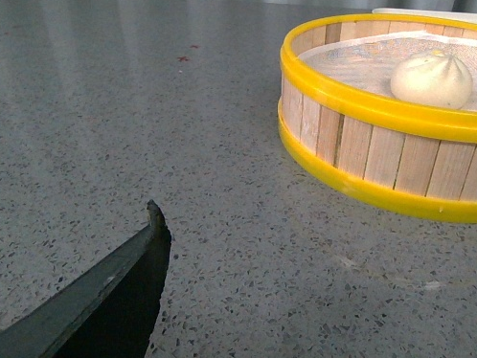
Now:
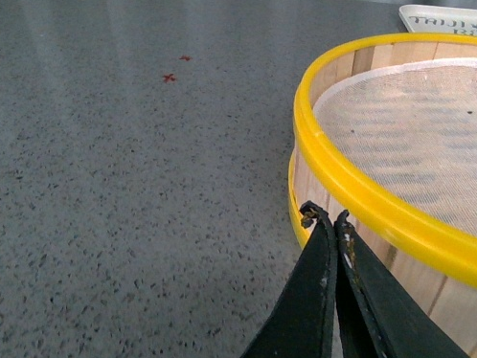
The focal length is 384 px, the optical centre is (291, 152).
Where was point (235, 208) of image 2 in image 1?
[240, 131]
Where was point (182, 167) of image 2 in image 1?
[199, 110]
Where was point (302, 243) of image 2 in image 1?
[287, 146]
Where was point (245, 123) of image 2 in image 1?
[245, 86]
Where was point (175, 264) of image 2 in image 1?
[200, 158]
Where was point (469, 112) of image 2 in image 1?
hidden
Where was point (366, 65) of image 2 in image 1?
[336, 37]
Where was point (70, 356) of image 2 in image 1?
[137, 198]
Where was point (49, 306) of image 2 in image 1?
[118, 177]
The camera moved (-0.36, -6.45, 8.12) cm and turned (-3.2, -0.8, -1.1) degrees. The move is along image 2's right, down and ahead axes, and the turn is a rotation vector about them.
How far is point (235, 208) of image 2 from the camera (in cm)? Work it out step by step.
Same point in image 1: (240, 131)
Lens distortion: small
Without the rotation = (240, 131) rotated by (3.2, 0.8, 1.1) degrees = (246, 109)
Shift in y = 109 - 208 = -99 px
Pixels from centre = 109 - 152 = -43 px
Depth = (focal length × move down - pixels from centre × move ahead) / shift = (384 × (-6.45) - (-43) × 8.12) / (-99) = (-2476.8 - (-349.16)) / (-99) = -2127.64 / (-99) = 21.5 cm
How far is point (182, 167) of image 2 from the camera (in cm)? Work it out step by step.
Same point in image 1: (199, 110)
Lens distortion: small
Without the rotation = (199, 110) rotated by (3.2, 0.8, 1.1) degrees = (205, 87)
Shift in y = 87 - 167 = -80 px
Pixels from centre = 87 - 152 = -65 px
Depth = (focal length × move down - pixels from centre × move ahead) / shift = (384 × (-6.45) - (-65) × 8.12) / (-80) = (-2476.8 - (-527.8)) / (-80) = -1949 / (-80) = 24.4 cm
